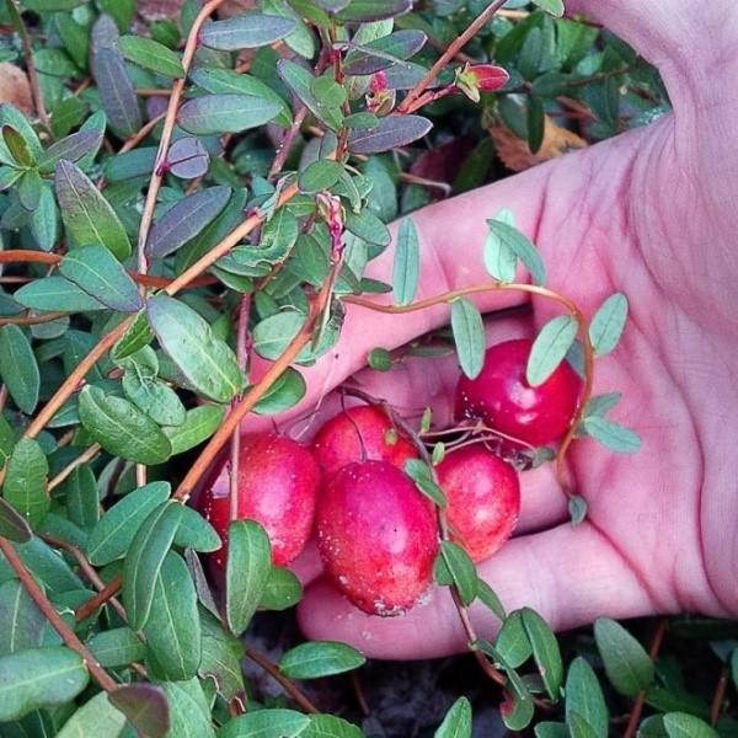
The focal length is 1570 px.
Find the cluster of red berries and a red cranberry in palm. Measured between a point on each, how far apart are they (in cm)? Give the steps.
Cluster of red berries: at (381, 491), depth ≈ 23.3 cm
Red cranberry in palm: at (376, 536), depth ≈ 23.2 cm
Gap across the image ≈ 0.7 cm
Depth gap = 23.3 - 23.2 = 0.1 cm
Straight-line distance = √(gap across the image² + depth gap²) = √(0.7² + 0.1²) = 0.7 cm
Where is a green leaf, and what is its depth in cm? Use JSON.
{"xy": [148, 560], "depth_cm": 18.5}
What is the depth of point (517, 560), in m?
0.276
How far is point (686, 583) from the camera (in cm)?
27.1
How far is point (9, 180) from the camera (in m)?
0.209
